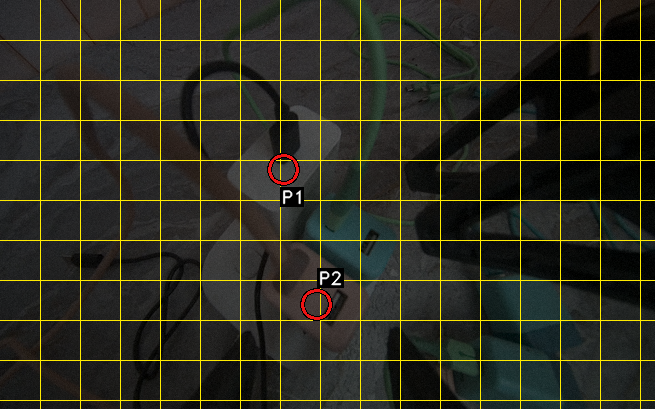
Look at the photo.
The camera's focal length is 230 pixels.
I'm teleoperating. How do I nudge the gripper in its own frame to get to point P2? Left 0.1 centimeters, up 1.6 centimeters, forward 0.4 centimeters.
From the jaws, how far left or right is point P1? Left 1.6 centimeters.
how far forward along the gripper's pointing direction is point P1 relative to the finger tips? 3.8 centimeters.
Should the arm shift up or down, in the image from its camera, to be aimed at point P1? Up.
